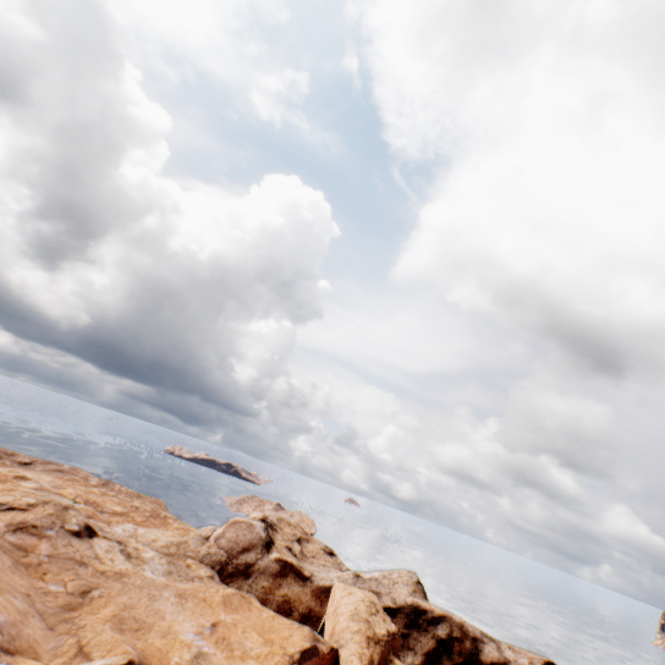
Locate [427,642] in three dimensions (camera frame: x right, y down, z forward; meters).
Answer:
(8.65, 28.31, 36.72)

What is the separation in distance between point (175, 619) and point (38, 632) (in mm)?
7941

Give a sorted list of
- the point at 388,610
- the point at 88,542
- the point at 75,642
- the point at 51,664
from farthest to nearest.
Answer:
1. the point at 388,610
2. the point at 88,542
3. the point at 75,642
4. the point at 51,664

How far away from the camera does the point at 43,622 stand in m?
18.3

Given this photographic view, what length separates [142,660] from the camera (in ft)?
54.9

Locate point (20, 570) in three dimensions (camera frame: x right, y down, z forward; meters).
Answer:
(-16.11, 12.27, 20.73)

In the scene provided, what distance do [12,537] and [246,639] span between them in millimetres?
14319

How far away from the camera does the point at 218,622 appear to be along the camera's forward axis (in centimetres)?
2378

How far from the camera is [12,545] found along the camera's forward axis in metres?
21.8

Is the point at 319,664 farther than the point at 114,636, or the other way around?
the point at 319,664

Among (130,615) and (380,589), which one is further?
(380,589)

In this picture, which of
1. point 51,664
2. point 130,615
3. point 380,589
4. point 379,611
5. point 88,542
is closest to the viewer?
point 51,664

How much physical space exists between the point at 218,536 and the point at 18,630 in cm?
2872

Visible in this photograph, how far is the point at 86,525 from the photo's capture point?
28328 mm

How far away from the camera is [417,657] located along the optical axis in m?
35.9

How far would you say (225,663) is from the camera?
68.1 ft

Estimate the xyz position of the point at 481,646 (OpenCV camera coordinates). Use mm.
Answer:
(13647, 28825, 36929)

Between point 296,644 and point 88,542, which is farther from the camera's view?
point 88,542

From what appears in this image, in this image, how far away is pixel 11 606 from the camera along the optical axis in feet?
55.3

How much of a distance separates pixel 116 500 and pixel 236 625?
31.1m

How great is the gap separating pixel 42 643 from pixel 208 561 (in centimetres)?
2580

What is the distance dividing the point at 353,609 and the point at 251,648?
34.1 ft

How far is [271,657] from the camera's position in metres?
22.2
